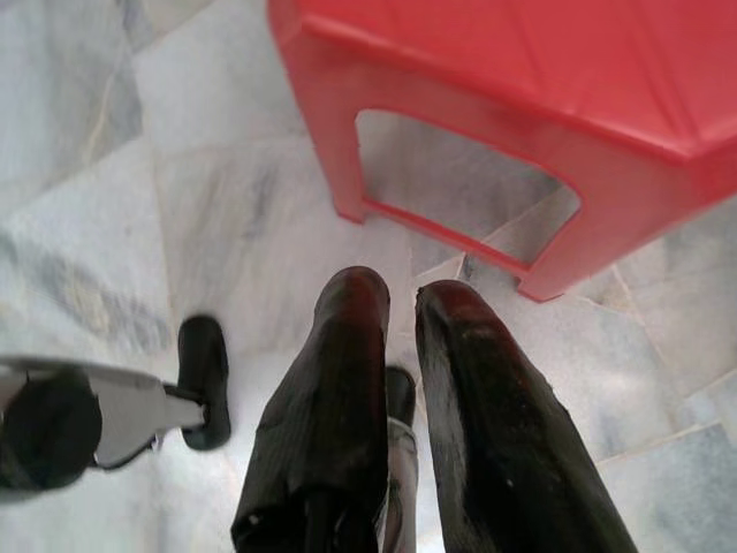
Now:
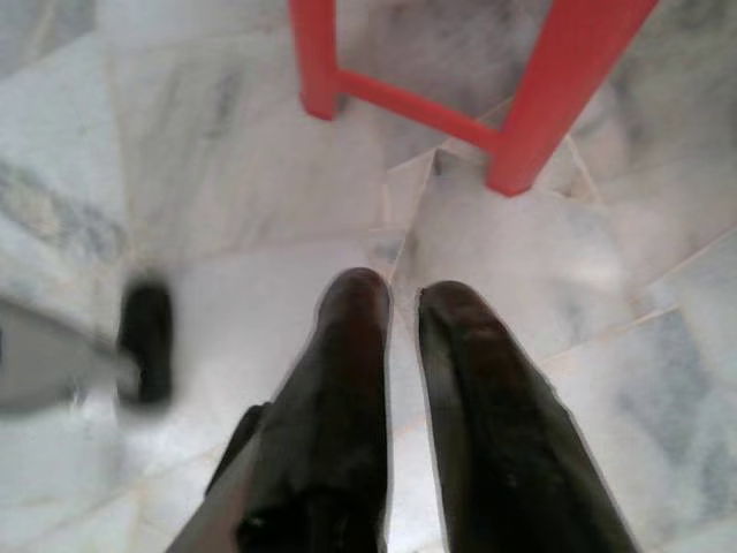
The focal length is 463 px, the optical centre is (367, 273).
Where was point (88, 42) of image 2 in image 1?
[135, 146]
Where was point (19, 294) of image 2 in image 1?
hidden
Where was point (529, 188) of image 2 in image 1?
[560, 294]
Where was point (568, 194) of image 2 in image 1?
[601, 301]
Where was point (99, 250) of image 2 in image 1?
[144, 344]
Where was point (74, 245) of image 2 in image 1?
[122, 339]
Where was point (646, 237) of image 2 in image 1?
[685, 348]
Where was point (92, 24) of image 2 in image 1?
[139, 129]
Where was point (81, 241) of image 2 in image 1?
[128, 335]
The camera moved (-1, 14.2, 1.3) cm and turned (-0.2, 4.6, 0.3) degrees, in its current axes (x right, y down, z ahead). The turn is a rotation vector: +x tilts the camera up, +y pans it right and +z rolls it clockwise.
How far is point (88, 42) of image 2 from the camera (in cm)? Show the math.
In image 1: (135, 146)
Lens distortion: small
With the camera's turn undone = (135, 146) rotated by (0.2, -4.6, -0.3) degrees = (85, 140)
Disparity in y = 140 - 42 = 98 px
Pixels from centre = 140 - 273 = -133 px
Depth = (focal length * move down - pixels from centre * move ahead) / disparity = (463 * 14.2 - (-133) * 1.3) / 98 = (6574.6 - (-172.9)) / 98 = 6747.5 / 98 = 68.9 cm
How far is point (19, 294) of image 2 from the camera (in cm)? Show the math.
In image 1: hidden, so can't triangulate
Estimated depth: about 67.1 cm
